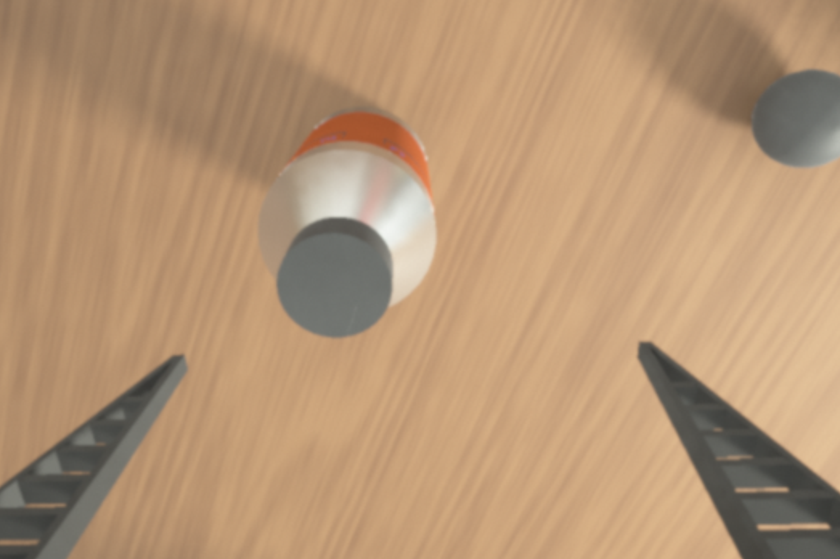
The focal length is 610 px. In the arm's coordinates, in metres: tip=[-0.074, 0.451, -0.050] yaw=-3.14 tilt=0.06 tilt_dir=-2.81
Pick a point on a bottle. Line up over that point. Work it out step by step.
Bottle: at (349, 222)
Where the gripper would land: (409, 273)
Offset right in the image ≈ -0.015 m
Offset up in the image ≈ 0.023 m
Image right, in the arm's axes = (cos(yaw), sin(yaw)) = (cos(-3.14), sin(-3.14)) = (-1.000, -0.002)
Image up, in the arm's axes = (-sin(yaw), cos(yaw)) = (0.002, -1.000)
Move = offset right × image right + offset up × image up = -0.015 × (-1.000, -0.002) + 0.023 × (0.002, -1.000) = (0.015, -0.023) m
Goal = tip + move = (-0.074, 0.451) + (0.015, -0.023) = (-0.059, 0.428) m
Distance to move = √(0.015² + (-0.023)²) = 0.027 m
Lined up already (within 0.02 m)? 0.027 ≥ 0.02, so no
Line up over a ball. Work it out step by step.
Ball: at (808, 118)
Where the gripper would land: (409, 273)
Offset right in the image ≈ 0.154 m
Offset up in the image ≈ 0.030 m
Image right, in the arm's axes = (cos(yaw), sin(yaw)) = (cos(-3.14), sin(-3.14)) = (-1.000, -0.002)
Image up, in the arm's axes = (-sin(yaw), cos(yaw)) = (0.002, -1.000)
Move = offset right × image right + offset up × image up = 0.154 × (-1.000, -0.002) + 0.030 × (0.002, -1.000) = (-0.154, -0.030) m
Goal = tip + move = (-0.074, 0.451) + (-0.154, -0.030) = (-0.228, 0.421) m
Distance to move = √((-0.154)² + (-0.030)²) = 0.157 m
Lined up already (within 0.02 m)? 0.157 ≥ 0.02, so no
